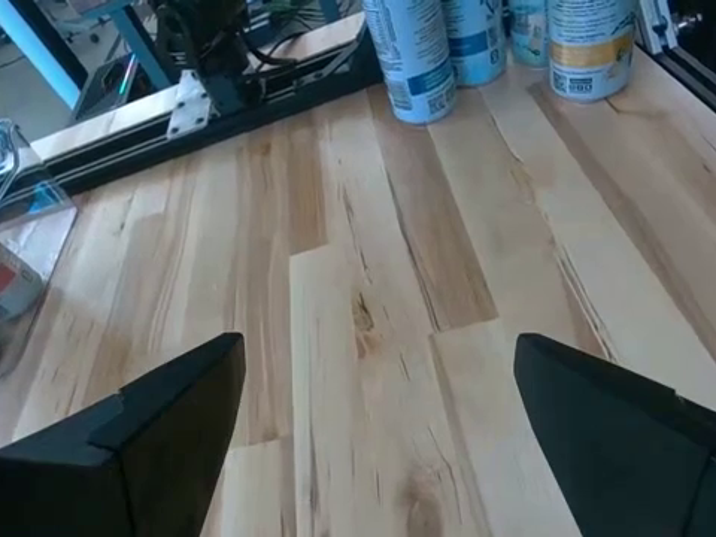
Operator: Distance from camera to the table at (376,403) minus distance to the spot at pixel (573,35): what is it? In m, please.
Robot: roughly -0.069 metres
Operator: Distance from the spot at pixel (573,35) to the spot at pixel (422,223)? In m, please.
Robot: roughly 0.169 metres
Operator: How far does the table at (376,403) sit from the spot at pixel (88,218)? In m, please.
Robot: roughly 0.402 metres
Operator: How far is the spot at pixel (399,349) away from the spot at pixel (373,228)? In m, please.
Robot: roughly 0.109 metres
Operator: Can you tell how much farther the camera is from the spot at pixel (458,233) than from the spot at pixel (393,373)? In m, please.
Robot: roughly 0.053 metres
